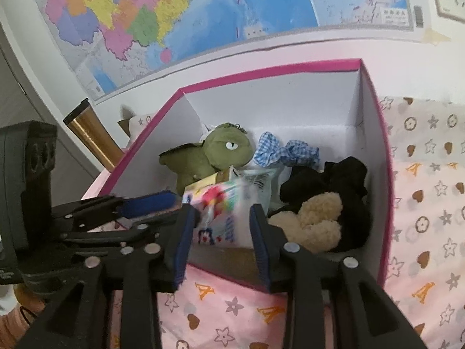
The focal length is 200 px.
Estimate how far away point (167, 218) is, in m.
0.140
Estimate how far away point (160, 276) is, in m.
0.063
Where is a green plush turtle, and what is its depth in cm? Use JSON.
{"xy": [228, 146], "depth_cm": 25.9}
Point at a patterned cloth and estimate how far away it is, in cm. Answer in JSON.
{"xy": [270, 152], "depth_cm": 22.8}
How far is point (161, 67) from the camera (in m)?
0.371
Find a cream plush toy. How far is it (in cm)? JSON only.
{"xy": [314, 228], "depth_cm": 11.8}
